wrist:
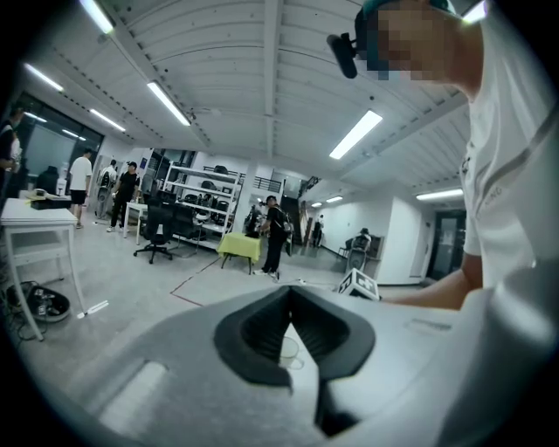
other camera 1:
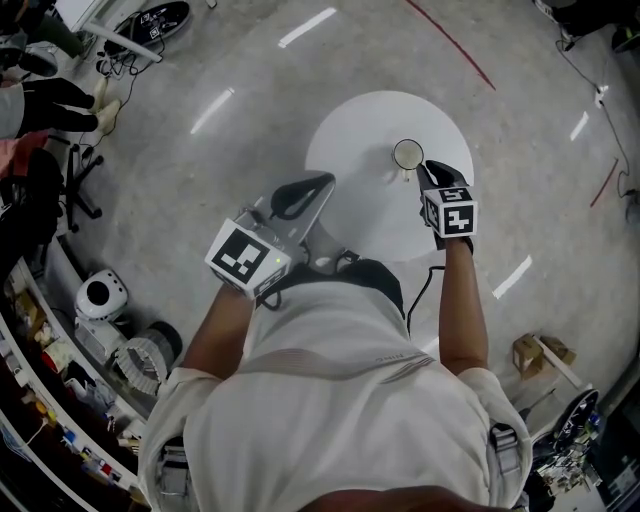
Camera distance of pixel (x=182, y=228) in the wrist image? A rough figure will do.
Depth: 2.1 metres.
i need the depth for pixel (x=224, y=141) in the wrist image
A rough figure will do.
Maybe 3.1 metres.
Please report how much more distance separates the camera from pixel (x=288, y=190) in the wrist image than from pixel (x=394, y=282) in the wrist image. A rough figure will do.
Something like 3.0 metres.
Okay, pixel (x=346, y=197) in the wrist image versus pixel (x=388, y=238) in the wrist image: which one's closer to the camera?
It looks like pixel (x=388, y=238) in the wrist image is nearer.
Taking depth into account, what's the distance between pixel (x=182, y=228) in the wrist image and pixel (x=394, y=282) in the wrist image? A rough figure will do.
Just about 5.5 metres.
